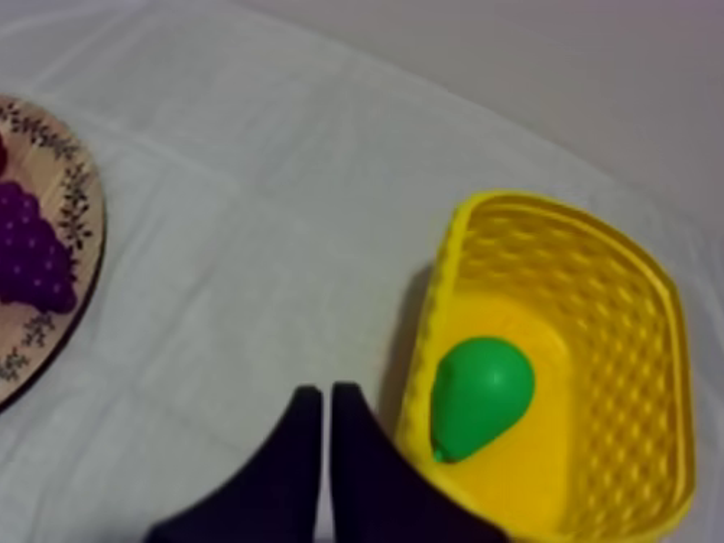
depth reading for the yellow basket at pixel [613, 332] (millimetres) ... 379
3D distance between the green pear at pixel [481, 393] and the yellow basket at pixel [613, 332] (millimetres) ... 129
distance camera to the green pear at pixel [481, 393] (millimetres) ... 321
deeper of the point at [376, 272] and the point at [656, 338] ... point at [376, 272]
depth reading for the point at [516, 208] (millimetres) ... 342
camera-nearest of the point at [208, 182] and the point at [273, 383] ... point at [273, 383]
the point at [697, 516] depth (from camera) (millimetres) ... 360
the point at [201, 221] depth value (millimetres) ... 382
